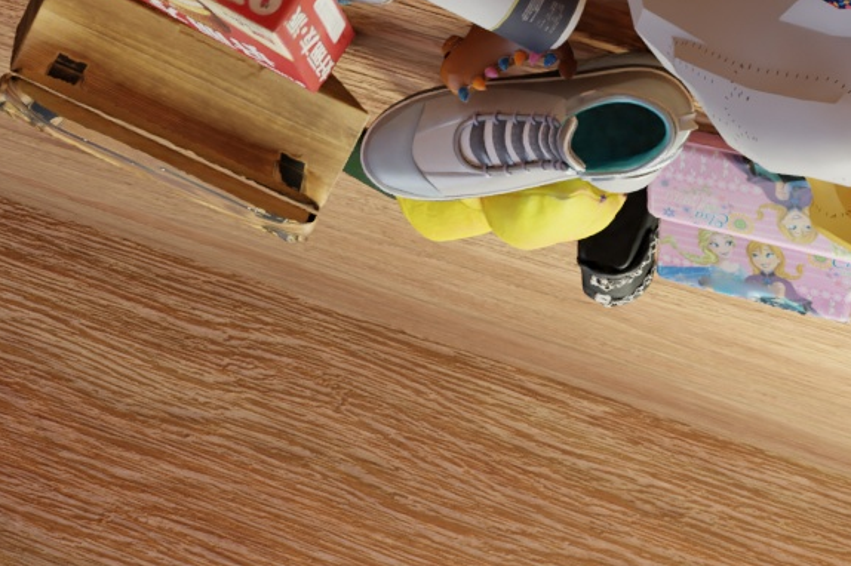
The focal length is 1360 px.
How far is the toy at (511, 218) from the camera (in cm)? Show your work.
Endpoints: (407, 220), (625, 197)
Real size ≈ 19.2 cm
Size in the image = sqrt((625 - 407)^2 + (220 - 197)^2) = 219 px
Distance = focal length * real size / size in the image = 1360 * 19.2 / 219 = 119.2 cm
